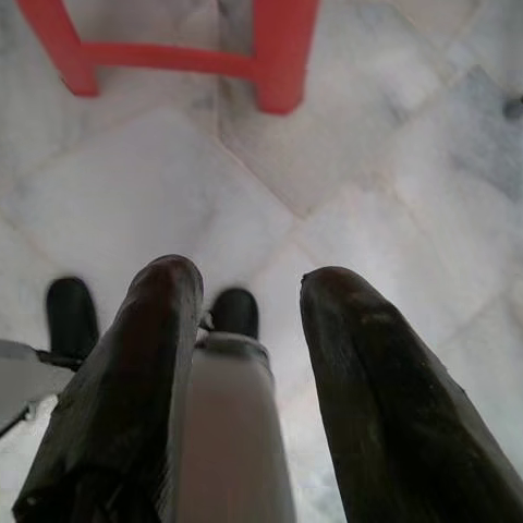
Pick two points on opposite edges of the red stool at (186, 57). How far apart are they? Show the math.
Real size: about 30.1 cm
Edge pixels: (50, 57), (307, 57)
Apparent size = 307 - 50 = 257 px
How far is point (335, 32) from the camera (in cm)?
63.0
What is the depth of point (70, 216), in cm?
64.7
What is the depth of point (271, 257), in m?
0.641
